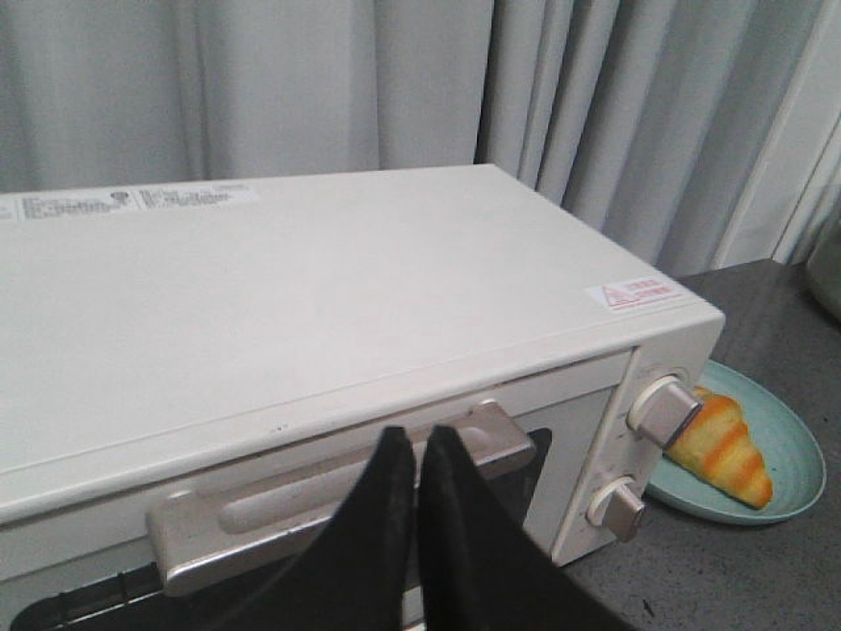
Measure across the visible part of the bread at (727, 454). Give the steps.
Real size ≈ 5.5 cm
Edge pixels: (713, 484), (744, 420)
Apparent size = √((744 − 713)² + (484 − 420)²) = 71 px
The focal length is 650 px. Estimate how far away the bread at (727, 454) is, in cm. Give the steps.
Distance from the camera = focal length × real size ÷ apparent size = 650 × 5.5 ÷ 71 = 50.4 cm
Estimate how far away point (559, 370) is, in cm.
26.7
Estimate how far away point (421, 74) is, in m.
0.498
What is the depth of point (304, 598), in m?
0.064
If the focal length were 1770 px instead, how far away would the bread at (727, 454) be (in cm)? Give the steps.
Distance from the camera = focal length × real size ÷ apparent size = 1770 × 5.5 ÷ 71 = 137.1 cm
